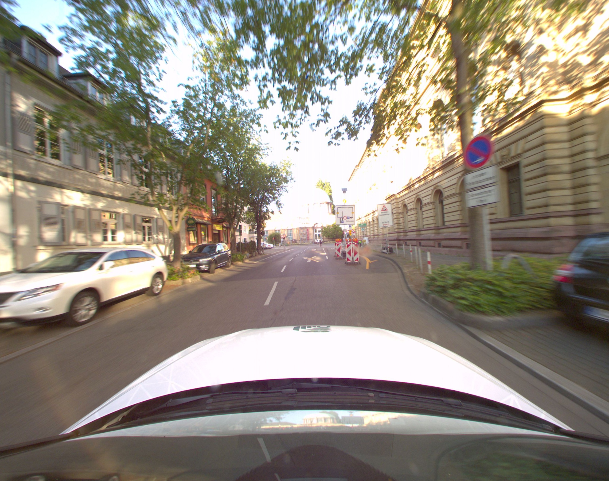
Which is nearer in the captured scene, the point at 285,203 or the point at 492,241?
the point at 492,241

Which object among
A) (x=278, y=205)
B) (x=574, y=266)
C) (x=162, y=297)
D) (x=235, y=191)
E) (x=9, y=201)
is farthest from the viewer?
(x=278, y=205)

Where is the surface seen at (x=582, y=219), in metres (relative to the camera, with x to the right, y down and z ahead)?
(9.06, -0.64, 7.54)

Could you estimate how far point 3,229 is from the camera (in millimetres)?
7983

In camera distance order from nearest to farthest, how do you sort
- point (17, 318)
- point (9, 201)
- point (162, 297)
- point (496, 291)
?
point (496, 291)
point (17, 318)
point (162, 297)
point (9, 201)

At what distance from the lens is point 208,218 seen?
22.9m

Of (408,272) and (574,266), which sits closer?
(574,266)

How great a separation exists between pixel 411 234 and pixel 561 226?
1267cm

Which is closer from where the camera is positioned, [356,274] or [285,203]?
[356,274]

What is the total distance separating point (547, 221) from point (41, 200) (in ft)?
62.4

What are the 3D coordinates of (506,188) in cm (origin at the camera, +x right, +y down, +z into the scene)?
(873, -220, 1004)

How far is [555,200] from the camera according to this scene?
311 inches

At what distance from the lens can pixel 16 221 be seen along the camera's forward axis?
27.0 ft

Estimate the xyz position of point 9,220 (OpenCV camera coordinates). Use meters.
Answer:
(-10.71, -0.65, 8.14)

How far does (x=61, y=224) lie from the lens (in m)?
9.47

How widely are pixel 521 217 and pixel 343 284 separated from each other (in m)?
7.66

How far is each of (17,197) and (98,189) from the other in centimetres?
327

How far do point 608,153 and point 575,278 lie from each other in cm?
748

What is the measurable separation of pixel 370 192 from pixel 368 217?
15.8 ft

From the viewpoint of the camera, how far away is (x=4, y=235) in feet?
26.2

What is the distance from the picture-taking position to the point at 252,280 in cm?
943

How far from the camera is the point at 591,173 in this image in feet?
24.4

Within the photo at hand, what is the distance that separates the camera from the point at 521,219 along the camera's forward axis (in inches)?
353
